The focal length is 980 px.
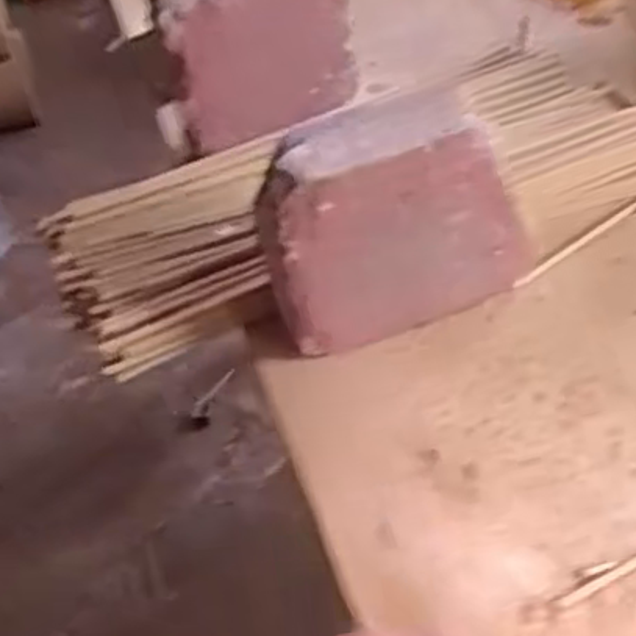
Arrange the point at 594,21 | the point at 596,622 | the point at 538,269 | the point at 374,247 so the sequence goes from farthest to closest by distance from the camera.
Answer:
the point at 594,21
the point at 538,269
the point at 374,247
the point at 596,622

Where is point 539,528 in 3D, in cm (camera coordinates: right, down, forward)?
(8.9, 8.5, 38.3)

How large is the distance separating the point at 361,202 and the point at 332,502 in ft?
0.41

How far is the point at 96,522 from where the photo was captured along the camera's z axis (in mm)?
1480

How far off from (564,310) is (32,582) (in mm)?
1219

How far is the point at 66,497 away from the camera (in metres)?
1.51

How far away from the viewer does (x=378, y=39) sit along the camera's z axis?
761 millimetres

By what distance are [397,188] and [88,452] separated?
120.0 centimetres

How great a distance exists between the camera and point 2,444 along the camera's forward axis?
5.159 feet

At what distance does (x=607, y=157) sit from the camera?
0.54m

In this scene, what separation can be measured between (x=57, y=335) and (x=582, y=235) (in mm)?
1280

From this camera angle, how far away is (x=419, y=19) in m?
0.76

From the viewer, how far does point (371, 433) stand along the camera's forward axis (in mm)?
436

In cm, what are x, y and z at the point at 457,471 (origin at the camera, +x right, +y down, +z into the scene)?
(6.0, 6.6, 41.7)

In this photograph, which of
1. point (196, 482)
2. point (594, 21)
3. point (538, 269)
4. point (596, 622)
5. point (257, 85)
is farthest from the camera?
point (196, 482)

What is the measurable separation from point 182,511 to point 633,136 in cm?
103.2

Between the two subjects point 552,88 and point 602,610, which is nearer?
point 602,610

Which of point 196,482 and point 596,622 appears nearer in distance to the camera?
point 596,622

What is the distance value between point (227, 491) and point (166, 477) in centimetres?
10.3

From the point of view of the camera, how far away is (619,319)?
469 mm

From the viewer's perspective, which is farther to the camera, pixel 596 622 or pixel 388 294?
pixel 388 294

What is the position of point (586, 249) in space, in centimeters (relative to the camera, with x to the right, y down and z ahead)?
(14.2, -3.7, 51.3)

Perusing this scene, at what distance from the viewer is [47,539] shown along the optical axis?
1.49 meters
